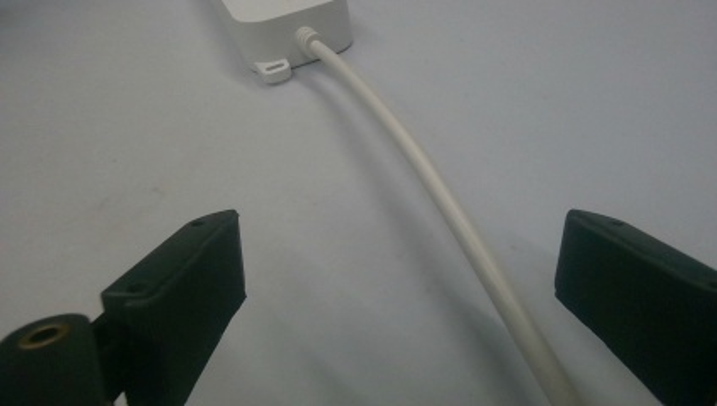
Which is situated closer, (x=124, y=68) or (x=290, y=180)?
(x=290, y=180)

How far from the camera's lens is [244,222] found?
0.493 feet

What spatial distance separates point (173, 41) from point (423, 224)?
0.23 m

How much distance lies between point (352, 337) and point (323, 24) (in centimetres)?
17.3

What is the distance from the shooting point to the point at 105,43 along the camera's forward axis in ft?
0.86

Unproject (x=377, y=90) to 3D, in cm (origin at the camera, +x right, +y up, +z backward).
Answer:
(1.1, 6.2, -20.0)

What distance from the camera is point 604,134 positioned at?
0.538 ft

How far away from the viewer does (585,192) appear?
0.478ft

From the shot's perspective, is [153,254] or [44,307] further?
[44,307]

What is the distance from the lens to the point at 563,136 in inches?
6.52

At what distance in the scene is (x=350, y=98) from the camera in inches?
7.69

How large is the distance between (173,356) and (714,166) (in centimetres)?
20.0

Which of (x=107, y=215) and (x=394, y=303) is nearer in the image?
(x=394, y=303)

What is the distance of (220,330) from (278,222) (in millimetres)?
72

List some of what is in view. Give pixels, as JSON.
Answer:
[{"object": "cable", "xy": [423, 170]}]

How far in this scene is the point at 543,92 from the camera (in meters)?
0.19

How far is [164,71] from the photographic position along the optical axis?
23.0 centimetres

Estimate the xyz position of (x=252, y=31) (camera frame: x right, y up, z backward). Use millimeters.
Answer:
(-56, 94, -198)
